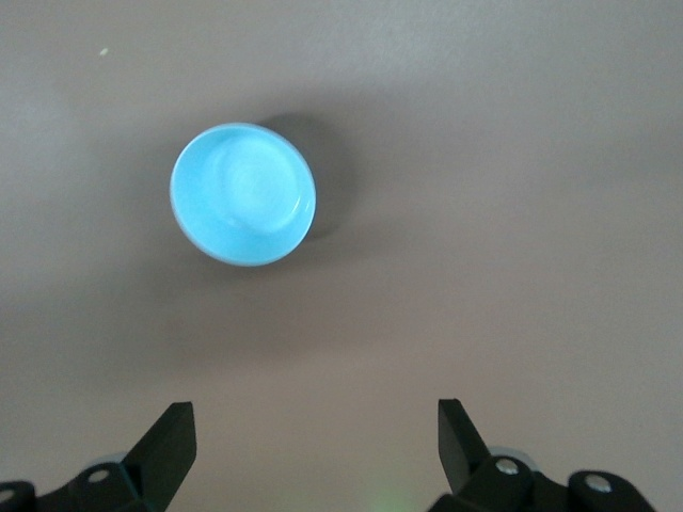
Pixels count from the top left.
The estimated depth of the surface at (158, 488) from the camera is 0.120 meters.
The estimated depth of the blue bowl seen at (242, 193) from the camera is 0.382 meters.
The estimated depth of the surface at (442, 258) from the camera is 0.409 meters.
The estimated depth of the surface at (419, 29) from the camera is 0.330 meters.
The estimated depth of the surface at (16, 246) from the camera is 0.408 meters.
